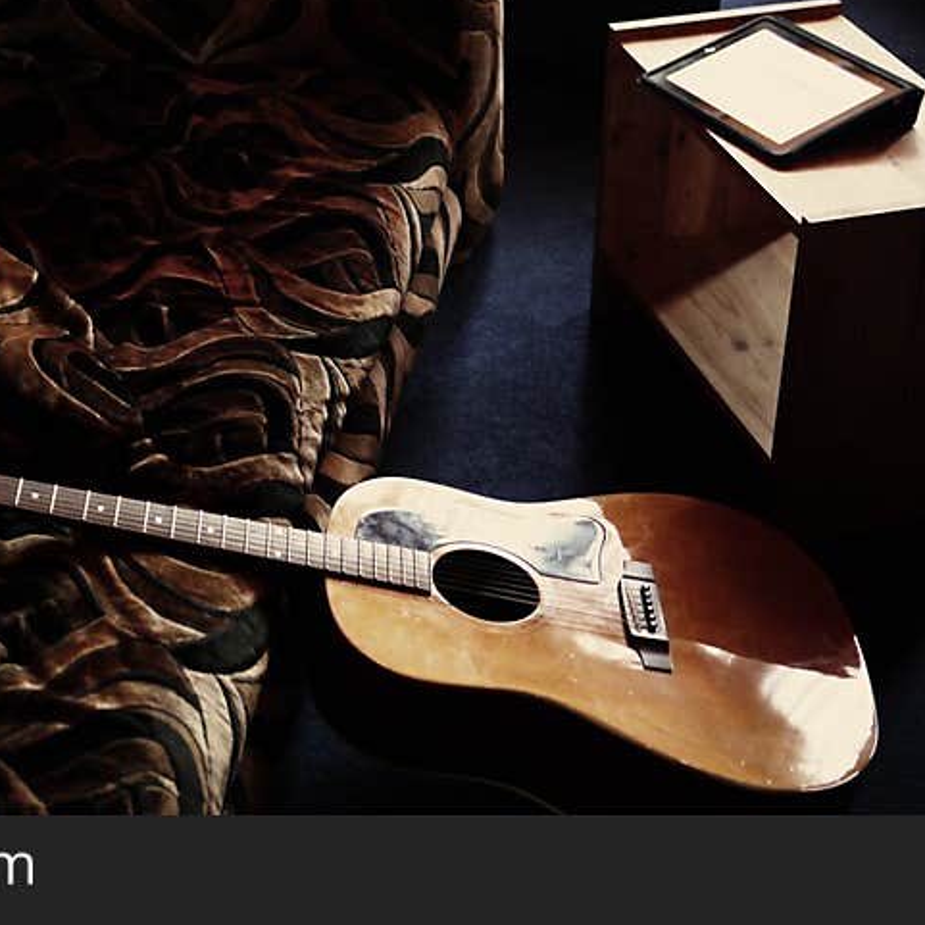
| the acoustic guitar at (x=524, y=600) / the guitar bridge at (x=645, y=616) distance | 0.11 metres |
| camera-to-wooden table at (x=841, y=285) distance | 2.45 metres |
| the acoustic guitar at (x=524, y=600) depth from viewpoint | 2.27 metres |
